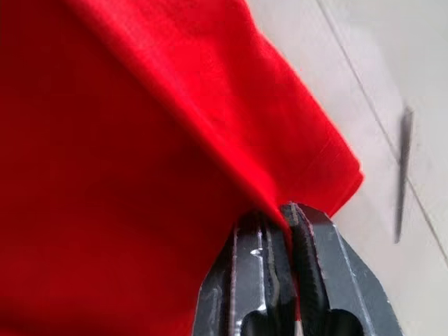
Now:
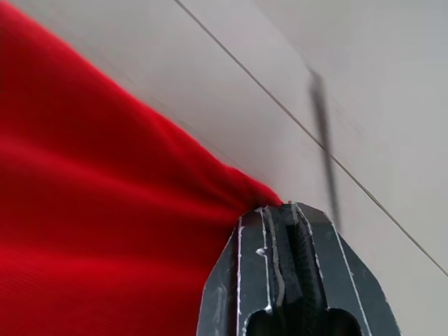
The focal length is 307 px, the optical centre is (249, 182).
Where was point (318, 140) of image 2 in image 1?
[398, 157]
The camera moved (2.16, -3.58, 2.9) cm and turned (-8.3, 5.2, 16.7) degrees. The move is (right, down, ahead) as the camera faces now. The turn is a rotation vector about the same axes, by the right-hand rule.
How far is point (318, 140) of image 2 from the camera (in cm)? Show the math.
Match in image 1: (398, 157)
Lens distortion: small
With the camera's turn undone = (398, 157) rotated by (8.3, -5.2, -16.7) degrees = (350, 76)
Parallax in y = 76 - 140 = -64 px
Pixels from centre = 76 - 182 = -106 px
Depth = (focal length × move down - pixels from centre × move ahead) / parallax = (307 × (-3.58) - (-106) × 2.9) / (-64) = (-1099.06 - (-307.4)) / (-64) = -791.66 / (-64) = 12.4 cm
